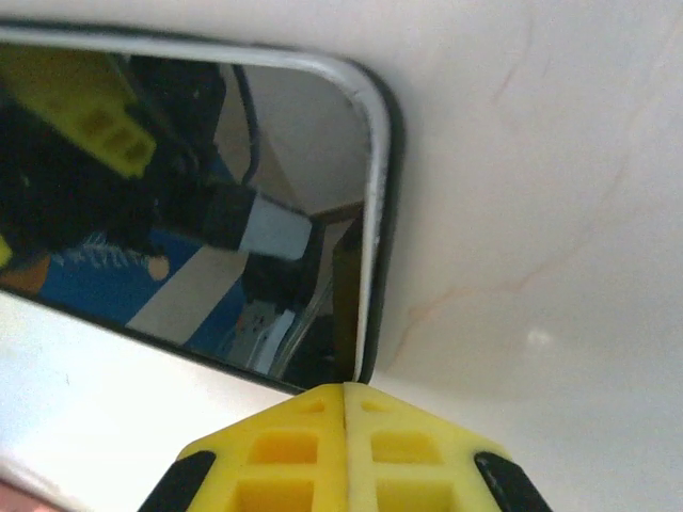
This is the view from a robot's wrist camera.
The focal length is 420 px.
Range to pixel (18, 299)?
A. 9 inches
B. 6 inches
B. 6 inches

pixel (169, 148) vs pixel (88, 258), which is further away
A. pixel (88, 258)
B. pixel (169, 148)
A. pixel (88, 258)

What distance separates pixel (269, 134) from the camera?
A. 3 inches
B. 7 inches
A. 3 inches

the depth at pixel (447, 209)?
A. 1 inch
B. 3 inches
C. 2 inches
B. 3 inches

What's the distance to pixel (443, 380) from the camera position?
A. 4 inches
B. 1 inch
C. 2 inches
A. 4 inches

